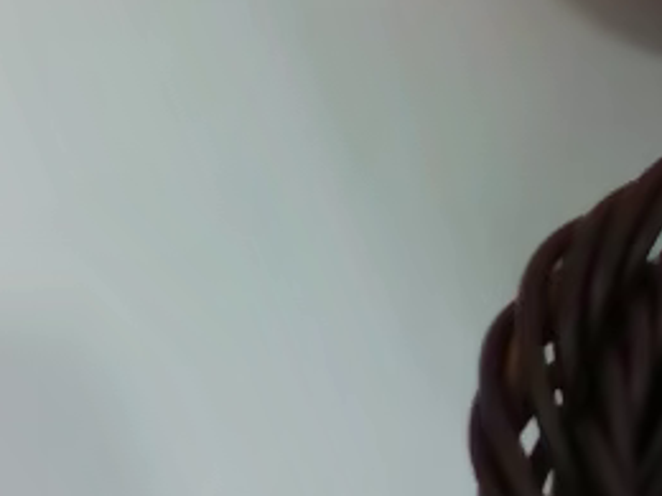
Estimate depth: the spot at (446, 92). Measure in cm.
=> 32.2 cm
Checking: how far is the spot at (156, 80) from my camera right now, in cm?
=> 32.4 cm
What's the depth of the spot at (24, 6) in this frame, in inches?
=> 12.9 in
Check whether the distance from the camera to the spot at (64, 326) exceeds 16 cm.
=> yes
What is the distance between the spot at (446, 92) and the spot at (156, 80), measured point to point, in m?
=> 0.061 m
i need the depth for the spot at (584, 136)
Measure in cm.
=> 31.9 cm
